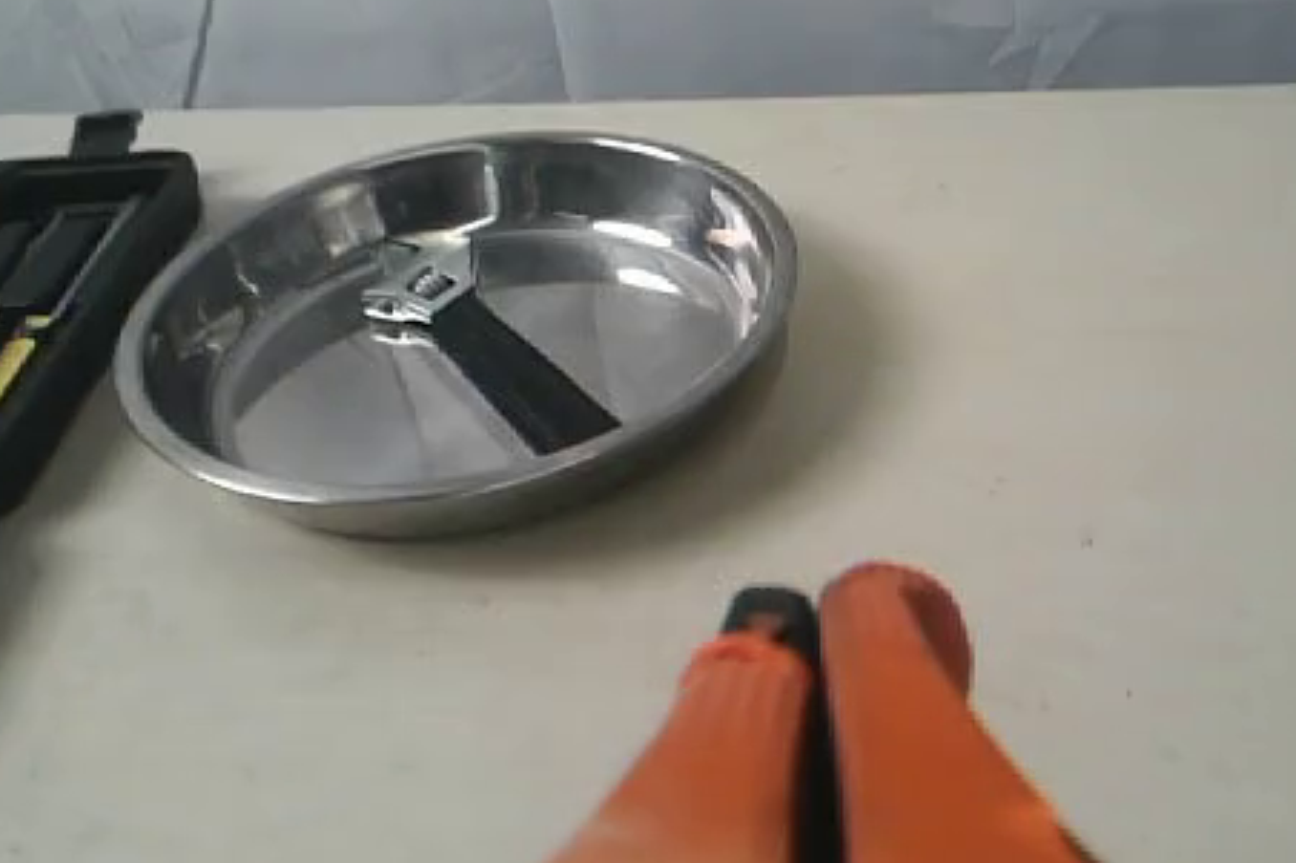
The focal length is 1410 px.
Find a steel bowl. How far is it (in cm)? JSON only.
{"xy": [629, 259], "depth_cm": 56.7}
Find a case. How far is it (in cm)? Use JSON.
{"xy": [35, 253], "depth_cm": 54.9}
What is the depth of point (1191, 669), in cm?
38.1
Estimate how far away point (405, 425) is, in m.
0.490
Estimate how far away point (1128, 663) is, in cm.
38.4
